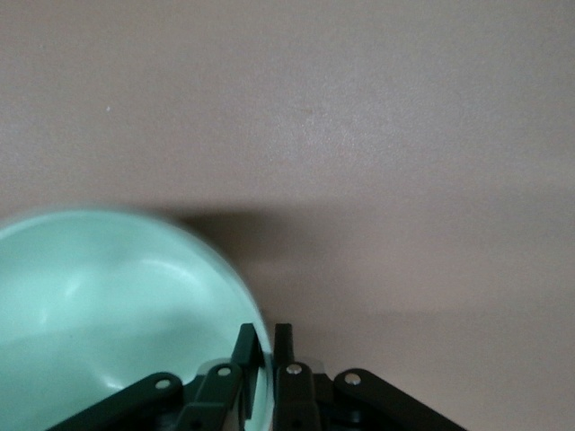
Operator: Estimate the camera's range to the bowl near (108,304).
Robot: The bowl near (108,304) sits about 175 mm away.
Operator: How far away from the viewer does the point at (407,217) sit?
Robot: 176 mm, roughly.
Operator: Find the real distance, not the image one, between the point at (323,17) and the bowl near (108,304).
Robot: 176 mm
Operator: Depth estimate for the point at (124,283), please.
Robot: Around 174 mm.
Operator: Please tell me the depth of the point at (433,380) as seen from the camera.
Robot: It's about 187 mm away.
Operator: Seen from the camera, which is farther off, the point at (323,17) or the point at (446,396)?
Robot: The point at (446,396).
